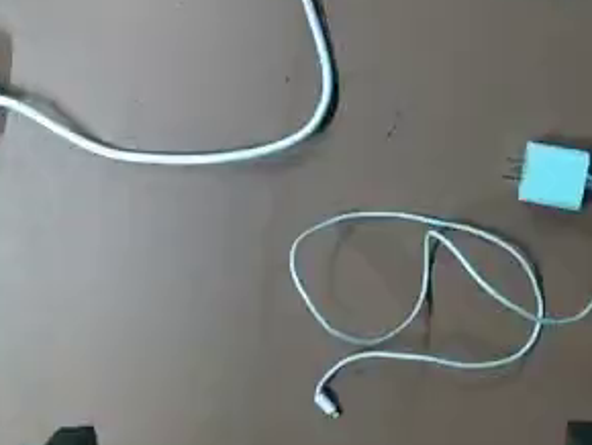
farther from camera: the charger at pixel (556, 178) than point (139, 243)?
No
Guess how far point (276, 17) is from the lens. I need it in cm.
57.2 cm
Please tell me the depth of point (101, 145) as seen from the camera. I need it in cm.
60.9 cm
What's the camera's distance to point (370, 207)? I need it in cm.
59.0 cm
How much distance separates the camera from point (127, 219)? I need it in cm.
62.3 cm
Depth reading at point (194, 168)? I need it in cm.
60.6 cm
